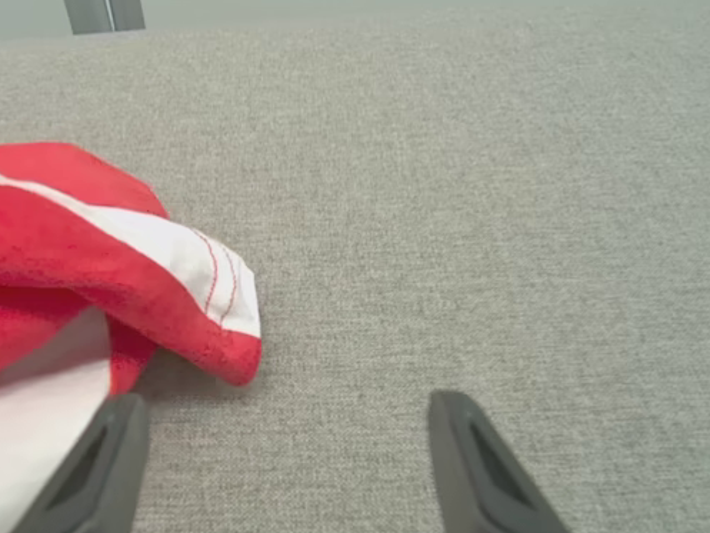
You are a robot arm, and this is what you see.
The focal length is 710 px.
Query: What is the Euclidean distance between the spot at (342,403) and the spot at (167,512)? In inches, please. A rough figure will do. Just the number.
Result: 2
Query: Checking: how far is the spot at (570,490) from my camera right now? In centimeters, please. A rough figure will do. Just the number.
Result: 16
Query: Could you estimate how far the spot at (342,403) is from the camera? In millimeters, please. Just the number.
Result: 179
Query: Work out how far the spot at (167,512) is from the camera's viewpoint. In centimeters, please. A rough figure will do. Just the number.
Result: 15
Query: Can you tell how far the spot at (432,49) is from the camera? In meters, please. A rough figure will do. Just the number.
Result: 0.34
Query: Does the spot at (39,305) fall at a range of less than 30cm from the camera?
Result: yes
